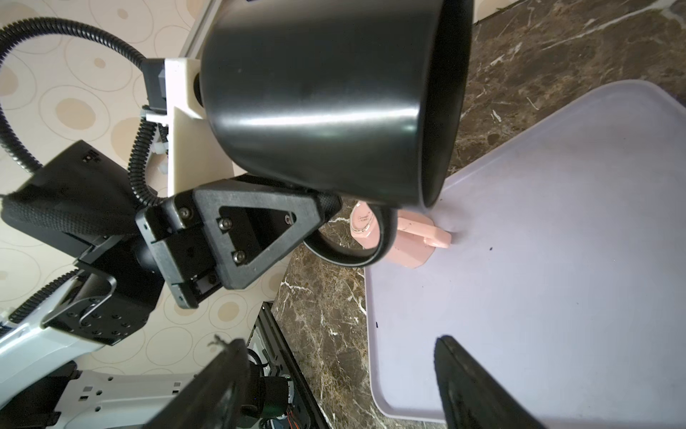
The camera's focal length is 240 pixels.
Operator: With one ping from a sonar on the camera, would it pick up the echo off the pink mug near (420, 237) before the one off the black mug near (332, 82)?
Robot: No.
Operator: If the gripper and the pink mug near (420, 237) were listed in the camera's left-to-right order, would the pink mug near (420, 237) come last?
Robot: Yes.
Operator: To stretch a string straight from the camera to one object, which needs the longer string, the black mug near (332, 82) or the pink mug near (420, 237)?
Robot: The pink mug.
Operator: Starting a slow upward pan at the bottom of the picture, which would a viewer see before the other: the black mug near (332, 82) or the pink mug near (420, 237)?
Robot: The pink mug.
